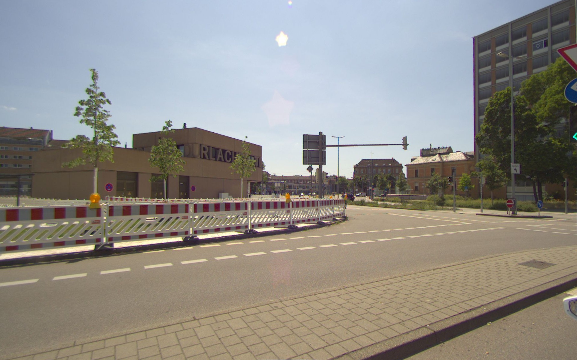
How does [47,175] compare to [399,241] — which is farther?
[47,175]

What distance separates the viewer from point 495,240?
826 cm

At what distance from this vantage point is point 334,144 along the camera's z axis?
2403 centimetres

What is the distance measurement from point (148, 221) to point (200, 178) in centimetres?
1429

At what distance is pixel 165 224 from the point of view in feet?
44.7

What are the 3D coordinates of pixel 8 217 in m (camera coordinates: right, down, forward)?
(-6.00, 0.72, 6.29)

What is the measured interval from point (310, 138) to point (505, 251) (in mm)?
18702

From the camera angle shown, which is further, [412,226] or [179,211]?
[412,226]

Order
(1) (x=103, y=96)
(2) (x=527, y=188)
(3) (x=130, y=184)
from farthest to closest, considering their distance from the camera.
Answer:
(2) (x=527, y=188) → (3) (x=130, y=184) → (1) (x=103, y=96)

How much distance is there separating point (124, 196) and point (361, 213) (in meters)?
16.0

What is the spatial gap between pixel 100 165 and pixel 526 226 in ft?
80.5

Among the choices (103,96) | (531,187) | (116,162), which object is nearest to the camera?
(103,96)

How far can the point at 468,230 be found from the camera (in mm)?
10752

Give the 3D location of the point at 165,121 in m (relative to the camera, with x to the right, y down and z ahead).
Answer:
(-7.30, -3.39, 17.18)

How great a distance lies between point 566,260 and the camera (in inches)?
213

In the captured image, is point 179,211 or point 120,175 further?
point 120,175

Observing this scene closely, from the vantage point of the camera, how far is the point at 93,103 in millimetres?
10997

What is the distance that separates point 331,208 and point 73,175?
1925 centimetres

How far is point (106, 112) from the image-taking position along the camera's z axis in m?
11.6

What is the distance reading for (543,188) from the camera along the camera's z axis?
162 ft

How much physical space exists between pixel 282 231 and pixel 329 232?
5.93 ft

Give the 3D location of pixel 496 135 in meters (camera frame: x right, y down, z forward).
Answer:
(28.67, -6.31, 41.33)

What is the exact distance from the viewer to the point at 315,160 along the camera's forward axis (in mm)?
23814
